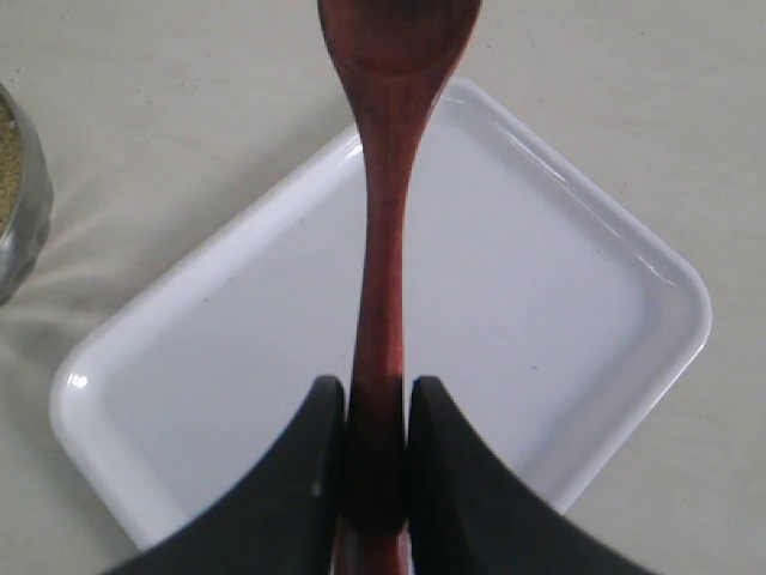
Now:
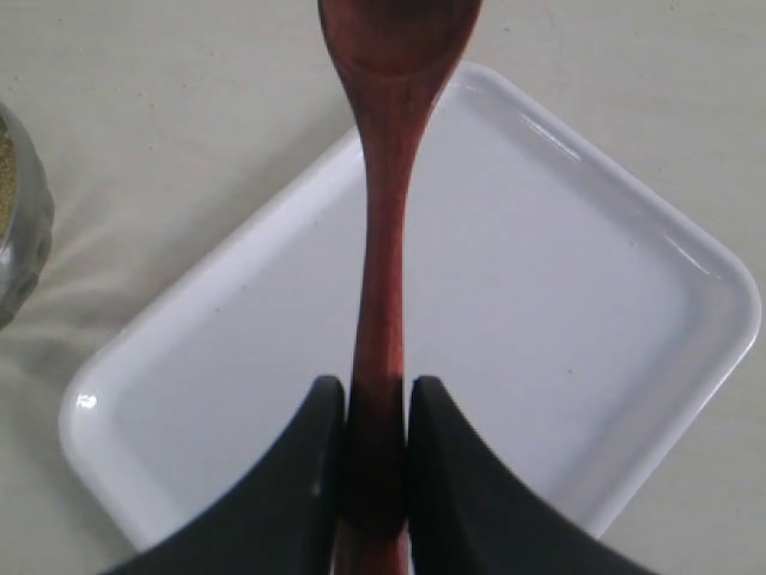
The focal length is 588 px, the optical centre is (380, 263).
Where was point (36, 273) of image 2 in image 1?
[34, 258]
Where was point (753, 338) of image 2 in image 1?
[703, 342]
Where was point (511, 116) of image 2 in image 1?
[490, 128]
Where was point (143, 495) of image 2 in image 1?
[129, 472]
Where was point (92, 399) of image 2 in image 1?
[83, 380]
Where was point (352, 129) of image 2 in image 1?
[343, 132]
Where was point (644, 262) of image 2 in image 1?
[607, 269]
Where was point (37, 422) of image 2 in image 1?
[28, 401]
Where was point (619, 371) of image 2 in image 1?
[580, 369]
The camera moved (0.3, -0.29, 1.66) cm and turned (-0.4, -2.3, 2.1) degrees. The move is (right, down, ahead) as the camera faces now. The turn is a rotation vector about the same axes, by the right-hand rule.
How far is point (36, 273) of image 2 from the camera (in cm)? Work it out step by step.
Match in image 1: (34, 258)
Lens distortion: small
Corrected for the turn = (34, 258) rotated by (0.4, 2.3, -2.1) degrees = (65, 266)
Parallax in x = 65 - 36 = 29 px
Pixels from centre = 65 - 380 = -315 px
Depth = (focal length * move right - pixels from centre * move ahead) / parallax = (588 * 0.3 - (-315) * 1.66) / 29 = (176.4 - (-522.9)) / 29 = 699.3 / 29 = 24.1 cm
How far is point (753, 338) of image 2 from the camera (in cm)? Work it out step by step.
Match in image 1: (703, 342)
Lens distortion: small
Corrected for the turn = (703, 342) rotated by (0.4, 2.3, -2.1) degrees = (737, 327)
Parallax in x = 737 - 753 = -16 px
Pixels from centre = 737 - 380 = 357 px
Depth = (focal length * move right - pixels from centre * move ahead) / parallax = (588 * 0.3 - 357 * 1.66) / (-16) = (176.4 - 592.62) / (-16) = -416.22 / (-16) = 26.0 cm
